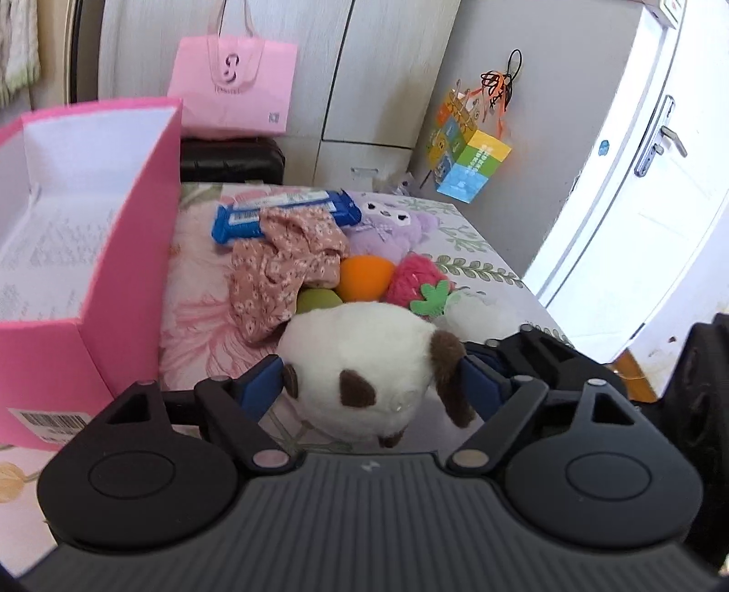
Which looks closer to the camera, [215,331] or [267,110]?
[215,331]

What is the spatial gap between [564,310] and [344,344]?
3.009ft

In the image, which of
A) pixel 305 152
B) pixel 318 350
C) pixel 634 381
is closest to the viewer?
pixel 318 350

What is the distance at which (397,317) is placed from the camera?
14.6 cm

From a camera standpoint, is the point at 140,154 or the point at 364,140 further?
the point at 364,140

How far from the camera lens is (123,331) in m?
0.11

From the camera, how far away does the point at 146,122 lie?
25.1 centimetres

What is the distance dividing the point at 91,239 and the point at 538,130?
0.82 meters

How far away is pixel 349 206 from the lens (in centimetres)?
28.8

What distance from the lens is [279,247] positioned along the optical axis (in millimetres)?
210

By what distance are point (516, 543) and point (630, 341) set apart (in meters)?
1.69

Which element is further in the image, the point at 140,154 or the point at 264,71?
the point at 264,71

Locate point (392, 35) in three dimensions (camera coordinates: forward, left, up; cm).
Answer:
(82.5, -7.5, 74.9)

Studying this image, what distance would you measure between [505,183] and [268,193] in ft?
2.00

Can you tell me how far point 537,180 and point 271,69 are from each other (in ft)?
2.25

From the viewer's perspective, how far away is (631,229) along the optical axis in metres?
0.69

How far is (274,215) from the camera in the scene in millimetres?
213

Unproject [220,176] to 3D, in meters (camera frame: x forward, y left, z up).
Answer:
(0.730, 0.351, 0.254)

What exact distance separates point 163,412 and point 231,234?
0.21 m

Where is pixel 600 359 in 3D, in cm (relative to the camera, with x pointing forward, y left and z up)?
(123.1, -103.5, -33.8)

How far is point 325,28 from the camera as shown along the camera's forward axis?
749mm

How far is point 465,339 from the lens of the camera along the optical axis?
20.7 cm

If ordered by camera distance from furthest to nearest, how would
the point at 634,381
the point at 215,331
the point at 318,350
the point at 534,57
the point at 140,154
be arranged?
the point at 634,381 → the point at 534,57 → the point at 140,154 → the point at 215,331 → the point at 318,350
